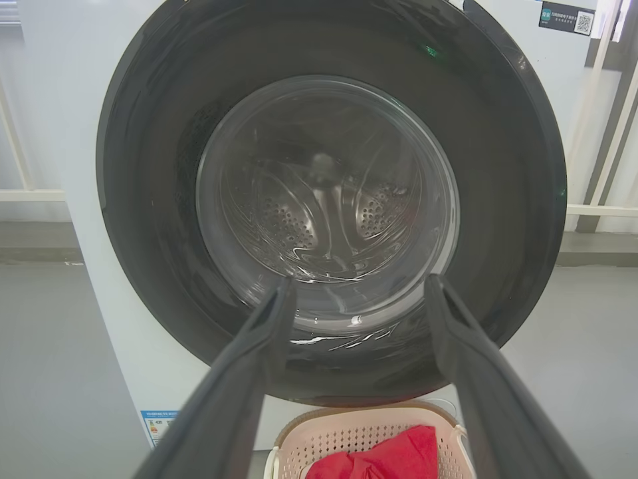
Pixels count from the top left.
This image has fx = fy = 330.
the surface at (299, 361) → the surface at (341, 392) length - 2.8 inches
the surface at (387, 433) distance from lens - 20.6 inches
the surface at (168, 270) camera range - 16.1 inches
